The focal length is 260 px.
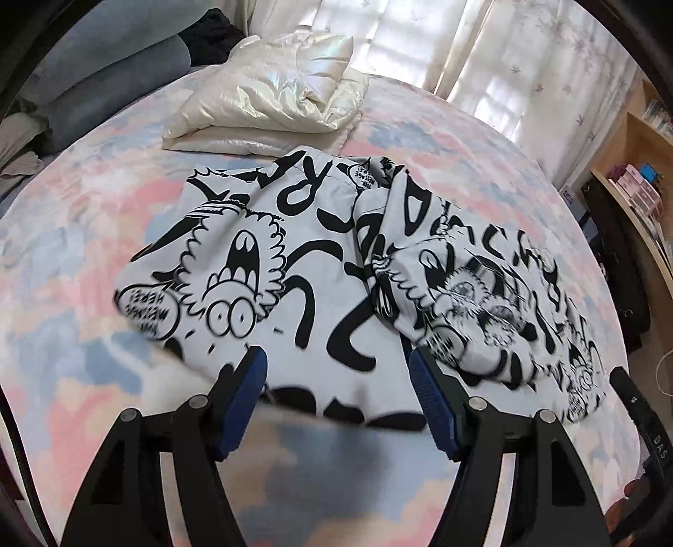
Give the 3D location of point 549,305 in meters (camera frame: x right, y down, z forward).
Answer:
(0.304, 0.028, 0.274)

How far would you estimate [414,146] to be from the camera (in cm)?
47.2

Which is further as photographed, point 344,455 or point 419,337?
point 419,337

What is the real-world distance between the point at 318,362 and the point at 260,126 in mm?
312

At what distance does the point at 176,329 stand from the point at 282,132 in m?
0.296

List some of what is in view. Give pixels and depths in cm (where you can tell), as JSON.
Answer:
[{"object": "folded cream puffy jacket", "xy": [273, 96], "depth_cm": 27.2}, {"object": "wooden shelf", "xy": [637, 105]}, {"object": "white garment", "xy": [294, 252], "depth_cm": 23.1}, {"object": "pastel pink-and-blue bed", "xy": [63, 252]}]

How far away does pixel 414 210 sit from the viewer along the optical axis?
28.4 cm

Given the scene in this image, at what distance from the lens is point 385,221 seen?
0.265 metres

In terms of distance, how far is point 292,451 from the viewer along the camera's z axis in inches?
5.70

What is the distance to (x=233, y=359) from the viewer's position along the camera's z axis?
16.2 cm

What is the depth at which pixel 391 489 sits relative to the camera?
0.457 feet

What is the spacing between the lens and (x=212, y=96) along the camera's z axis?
0.845ft

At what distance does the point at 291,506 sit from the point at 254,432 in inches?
2.28

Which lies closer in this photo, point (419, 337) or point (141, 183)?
point (419, 337)

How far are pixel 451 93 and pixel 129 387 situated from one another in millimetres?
1504

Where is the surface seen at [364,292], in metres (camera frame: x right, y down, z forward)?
(0.027, 0.006, 0.236)

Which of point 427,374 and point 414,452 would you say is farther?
point 414,452

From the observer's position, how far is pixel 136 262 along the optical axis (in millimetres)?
155
